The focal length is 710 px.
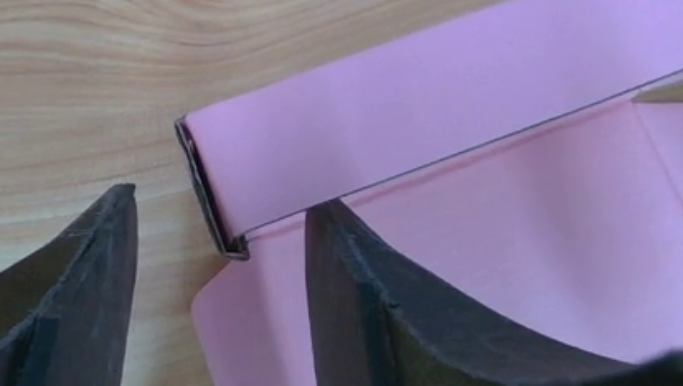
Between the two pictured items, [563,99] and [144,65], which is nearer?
[563,99]

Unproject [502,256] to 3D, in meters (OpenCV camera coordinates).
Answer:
(0.043, 0.017, 0.208)

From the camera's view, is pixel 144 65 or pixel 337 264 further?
pixel 144 65

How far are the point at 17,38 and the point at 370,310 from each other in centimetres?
16.0

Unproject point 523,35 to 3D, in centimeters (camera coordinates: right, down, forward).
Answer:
(3.1, -2.7, 12.6)

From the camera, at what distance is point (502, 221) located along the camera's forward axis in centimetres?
20.9

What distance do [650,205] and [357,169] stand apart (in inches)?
4.98

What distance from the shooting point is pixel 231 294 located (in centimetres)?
19.7

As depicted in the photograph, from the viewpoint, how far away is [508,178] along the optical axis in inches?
8.30

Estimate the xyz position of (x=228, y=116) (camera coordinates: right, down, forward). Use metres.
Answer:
(-0.019, -0.013, 0.119)

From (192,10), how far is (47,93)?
0.050m

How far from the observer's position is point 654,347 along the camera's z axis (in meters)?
0.209

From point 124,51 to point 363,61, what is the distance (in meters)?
0.106

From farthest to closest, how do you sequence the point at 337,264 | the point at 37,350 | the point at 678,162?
the point at 678,162
the point at 337,264
the point at 37,350

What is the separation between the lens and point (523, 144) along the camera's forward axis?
213mm

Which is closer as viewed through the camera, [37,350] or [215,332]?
[37,350]

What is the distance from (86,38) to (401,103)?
0.398 feet

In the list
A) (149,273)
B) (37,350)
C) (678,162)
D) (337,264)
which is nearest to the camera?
(37,350)

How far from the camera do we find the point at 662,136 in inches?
8.58

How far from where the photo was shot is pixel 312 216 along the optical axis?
0.136m

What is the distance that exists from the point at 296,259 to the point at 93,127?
69 millimetres

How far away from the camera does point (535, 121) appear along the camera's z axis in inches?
4.83

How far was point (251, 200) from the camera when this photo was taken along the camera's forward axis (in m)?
0.116
